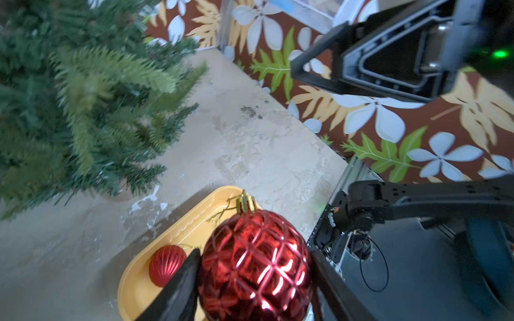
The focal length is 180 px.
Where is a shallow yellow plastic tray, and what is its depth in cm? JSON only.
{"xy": [191, 231], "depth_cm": 35.9}
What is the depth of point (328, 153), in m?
0.651
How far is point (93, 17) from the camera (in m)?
0.158
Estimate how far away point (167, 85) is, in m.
0.145
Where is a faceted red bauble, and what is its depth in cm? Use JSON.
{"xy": [254, 276], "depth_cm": 6.7}
